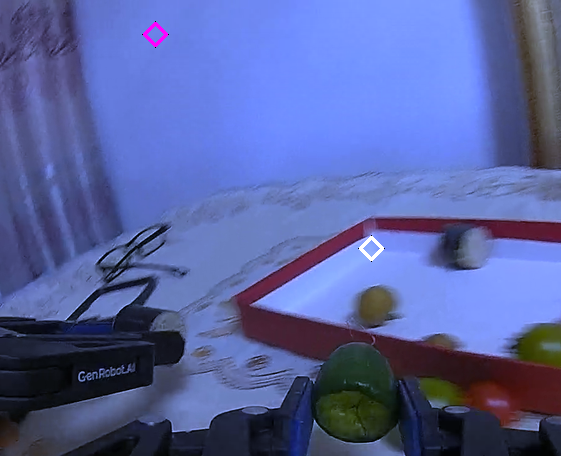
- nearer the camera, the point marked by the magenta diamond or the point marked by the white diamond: The point marked by the white diamond
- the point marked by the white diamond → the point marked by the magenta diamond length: 1078 mm
